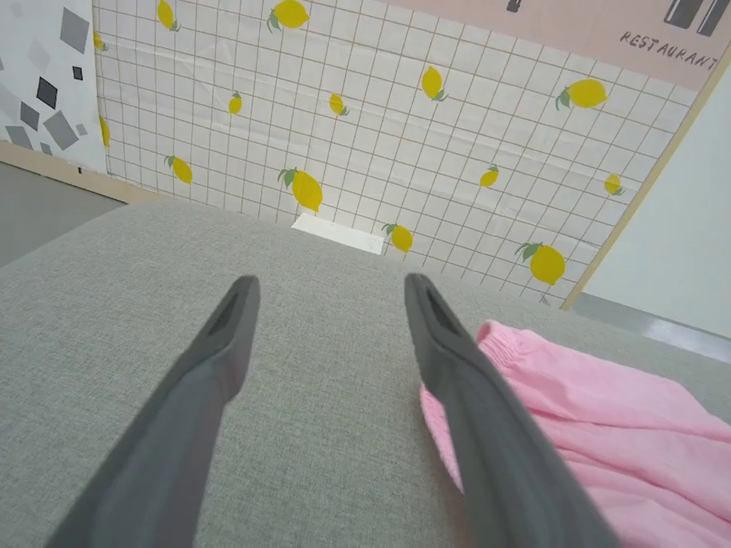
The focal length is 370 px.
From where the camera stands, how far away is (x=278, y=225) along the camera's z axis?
415 mm

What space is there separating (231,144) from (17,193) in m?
0.670

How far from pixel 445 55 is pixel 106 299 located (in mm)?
736

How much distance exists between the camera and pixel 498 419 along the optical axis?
0.073 meters

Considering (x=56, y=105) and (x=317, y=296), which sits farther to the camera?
(x=56, y=105)

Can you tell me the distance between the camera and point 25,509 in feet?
0.468

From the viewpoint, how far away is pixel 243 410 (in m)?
0.210

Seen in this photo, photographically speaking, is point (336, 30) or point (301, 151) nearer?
point (336, 30)

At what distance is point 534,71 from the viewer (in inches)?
28.62

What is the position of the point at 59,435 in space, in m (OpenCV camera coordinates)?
(-0.155, 0.083, 0.170)

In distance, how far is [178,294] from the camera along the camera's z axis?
0.908 ft

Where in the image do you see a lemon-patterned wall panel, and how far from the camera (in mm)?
[402, 114], 792 mm

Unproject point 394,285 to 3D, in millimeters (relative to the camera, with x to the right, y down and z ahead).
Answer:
(26, 10, 368)

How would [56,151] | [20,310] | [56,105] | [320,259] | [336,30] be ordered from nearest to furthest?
1. [20,310]
2. [320,259]
3. [336,30]
4. [56,105]
5. [56,151]

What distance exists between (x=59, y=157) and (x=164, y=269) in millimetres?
1022

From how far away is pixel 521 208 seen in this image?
2.832ft

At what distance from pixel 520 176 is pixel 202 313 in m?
0.757

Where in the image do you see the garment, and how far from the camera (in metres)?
[592, 426], 0.265 metres

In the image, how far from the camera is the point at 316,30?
28.56 inches
